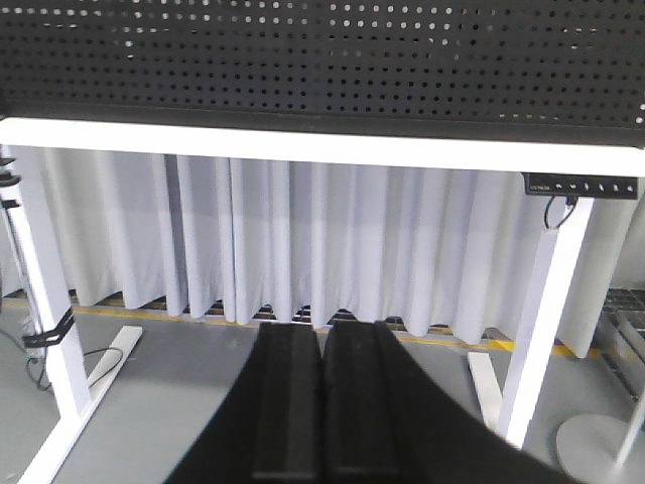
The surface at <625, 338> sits 142.7cm from the camera.
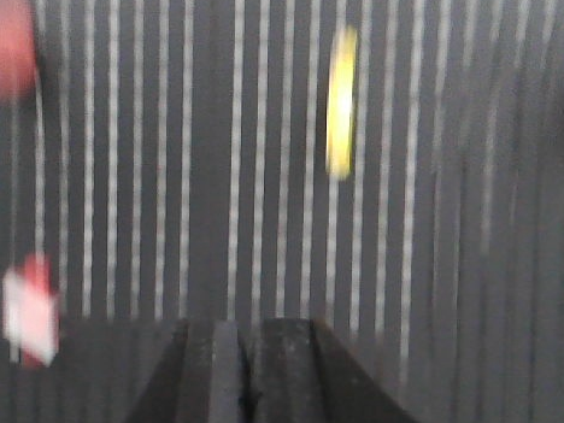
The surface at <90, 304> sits 38.8cm from the camera.
